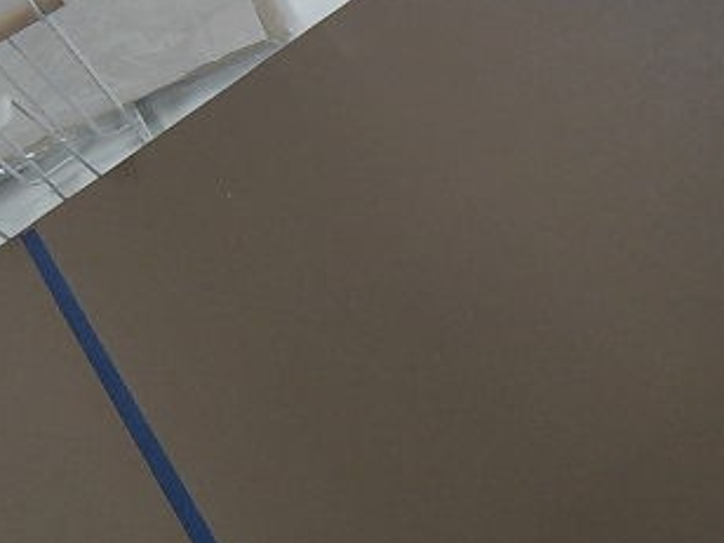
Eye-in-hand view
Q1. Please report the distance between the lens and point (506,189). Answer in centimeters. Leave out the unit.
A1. 56.6

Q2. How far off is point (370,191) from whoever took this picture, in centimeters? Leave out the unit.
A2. 58.8

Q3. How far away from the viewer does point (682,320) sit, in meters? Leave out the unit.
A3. 0.509

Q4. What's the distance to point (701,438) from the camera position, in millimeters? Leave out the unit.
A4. 482

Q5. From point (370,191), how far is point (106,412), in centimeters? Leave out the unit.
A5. 17.9

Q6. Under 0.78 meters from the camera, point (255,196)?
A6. Yes.

